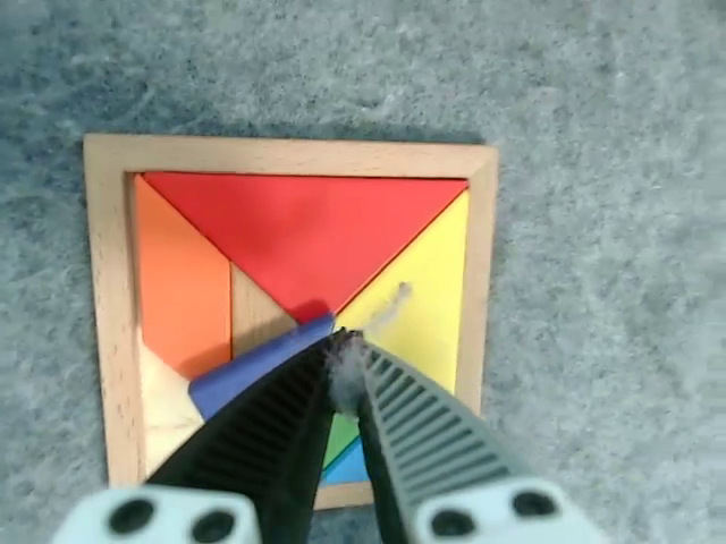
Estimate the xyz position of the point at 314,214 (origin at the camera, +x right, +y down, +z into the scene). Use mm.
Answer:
(-15, -17, 153)

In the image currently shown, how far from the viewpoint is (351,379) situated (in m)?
0.11

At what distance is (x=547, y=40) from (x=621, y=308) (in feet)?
0.33

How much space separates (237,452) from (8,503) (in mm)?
119

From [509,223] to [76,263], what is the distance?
13.8cm

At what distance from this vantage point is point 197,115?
5.91 inches

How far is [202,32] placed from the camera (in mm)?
147

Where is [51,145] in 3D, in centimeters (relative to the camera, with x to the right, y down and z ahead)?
(-8.7, -3.6, 14.4)

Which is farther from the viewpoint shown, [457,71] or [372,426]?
[457,71]

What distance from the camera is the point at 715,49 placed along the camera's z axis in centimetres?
18.3

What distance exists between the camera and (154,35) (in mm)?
144

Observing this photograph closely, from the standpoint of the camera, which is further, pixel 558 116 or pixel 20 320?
pixel 558 116

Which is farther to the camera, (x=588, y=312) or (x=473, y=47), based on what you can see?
(x=588, y=312)

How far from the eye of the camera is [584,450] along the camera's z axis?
0.655ft

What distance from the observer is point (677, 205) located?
0.19 metres

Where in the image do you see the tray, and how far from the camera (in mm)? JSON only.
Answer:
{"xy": [289, 149], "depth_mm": 149}

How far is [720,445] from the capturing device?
21.4 centimetres

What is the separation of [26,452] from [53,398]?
0.02 m
